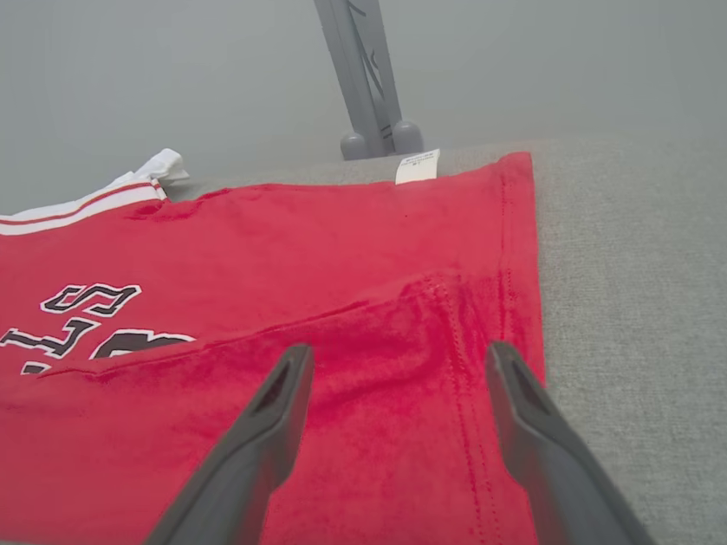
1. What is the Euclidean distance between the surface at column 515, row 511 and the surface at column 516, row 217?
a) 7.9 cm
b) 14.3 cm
b
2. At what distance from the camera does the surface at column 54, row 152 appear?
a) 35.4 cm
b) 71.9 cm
b
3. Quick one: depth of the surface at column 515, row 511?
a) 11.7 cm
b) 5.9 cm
a
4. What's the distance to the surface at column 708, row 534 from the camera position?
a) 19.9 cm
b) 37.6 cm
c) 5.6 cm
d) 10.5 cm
d
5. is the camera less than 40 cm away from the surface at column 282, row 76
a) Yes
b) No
b
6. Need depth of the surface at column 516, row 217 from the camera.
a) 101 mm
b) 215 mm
b
